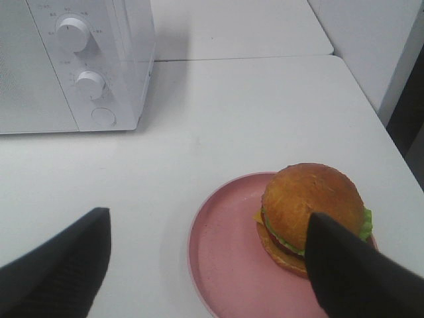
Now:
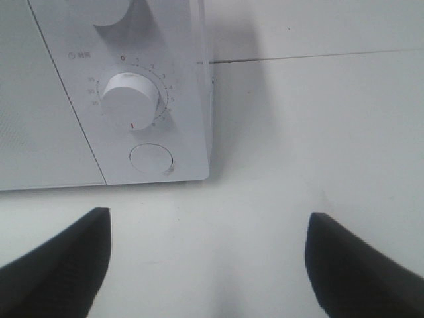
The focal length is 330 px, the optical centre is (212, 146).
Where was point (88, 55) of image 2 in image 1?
[69, 62]
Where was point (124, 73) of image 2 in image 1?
[86, 71]
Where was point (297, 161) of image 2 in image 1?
[190, 122]
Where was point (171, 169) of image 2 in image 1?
[115, 123]
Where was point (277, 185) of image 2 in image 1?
[175, 134]
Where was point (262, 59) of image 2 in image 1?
[188, 60]
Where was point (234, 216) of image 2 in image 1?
[148, 148]
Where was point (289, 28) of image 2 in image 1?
[213, 38]
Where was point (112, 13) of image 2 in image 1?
[80, 46]
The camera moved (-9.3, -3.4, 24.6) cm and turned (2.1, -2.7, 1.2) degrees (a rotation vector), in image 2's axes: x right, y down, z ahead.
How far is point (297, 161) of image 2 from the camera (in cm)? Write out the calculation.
Same point in image 1: (190, 122)
Lens distortion: small
Corrected for the turn = (190, 122) rotated by (-2.1, 2.7, -1.2) degrees = (205, 134)
Disparity in x = 205 - 297 = -92 px
Pixels from centre = 205 - 212 = -7 px
Depth = (focal length * move right - pixels from centre * move ahead) / disparity = (330 * (-9.3) - (-7) * 24.6) / (-92) = (-3069 - (-172.2)) / (-92) = -2896.8 / (-92) = 31.5 cm
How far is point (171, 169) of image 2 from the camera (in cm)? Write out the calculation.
Same point in image 1: (115, 123)
Lens distortion: small
Corrected for the turn = (115, 123) rotated by (-2.1, 2.7, -1.2) degrees = (132, 137)
Disparity in x = 132 - 171 = -39 px
Pixels from centre = 132 - 212 = -80 px
Depth = (focal length * move right - pixels from centre * move ahead) / disparity = (330 * (-9.3) - (-80) * 24.6) / (-39) = (-3069 - (-1968)) / (-39) = -1101 / (-39) = 28.2 cm
